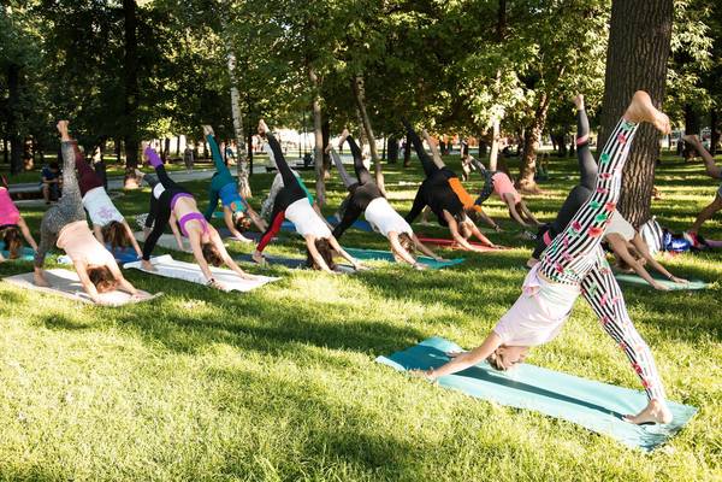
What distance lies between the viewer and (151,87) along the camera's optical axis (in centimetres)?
2078

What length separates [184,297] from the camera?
691 cm

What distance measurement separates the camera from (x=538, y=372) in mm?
4621

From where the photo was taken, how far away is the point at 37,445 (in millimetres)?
3520

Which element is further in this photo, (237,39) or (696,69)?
(696,69)

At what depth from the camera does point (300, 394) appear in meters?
4.19

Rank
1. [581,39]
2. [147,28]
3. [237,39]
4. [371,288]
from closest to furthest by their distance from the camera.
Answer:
[371,288] → [237,39] → [581,39] → [147,28]

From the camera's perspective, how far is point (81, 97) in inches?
1040

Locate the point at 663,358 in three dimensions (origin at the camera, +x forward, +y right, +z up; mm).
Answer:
(4809, 2568, -996)

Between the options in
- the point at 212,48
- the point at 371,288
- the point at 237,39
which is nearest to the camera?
the point at 371,288

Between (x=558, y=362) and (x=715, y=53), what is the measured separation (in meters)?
27.1

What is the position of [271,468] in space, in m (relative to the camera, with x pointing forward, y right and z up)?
(3.18, -0.50, -1.27)

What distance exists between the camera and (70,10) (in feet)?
66.7

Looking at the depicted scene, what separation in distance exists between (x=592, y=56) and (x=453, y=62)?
13.9ft

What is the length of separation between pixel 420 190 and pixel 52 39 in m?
17.7

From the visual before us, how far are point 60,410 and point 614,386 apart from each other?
4061mm

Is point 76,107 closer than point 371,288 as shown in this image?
No

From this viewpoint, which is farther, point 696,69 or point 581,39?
point 696,69

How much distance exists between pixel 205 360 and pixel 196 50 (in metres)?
24.5

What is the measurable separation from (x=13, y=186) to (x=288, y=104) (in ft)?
49.5

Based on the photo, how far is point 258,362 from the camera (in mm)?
4793

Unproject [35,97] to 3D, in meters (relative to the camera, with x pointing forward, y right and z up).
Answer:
(31.72, -18.22, 8.05)

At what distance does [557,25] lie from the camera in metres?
14.4
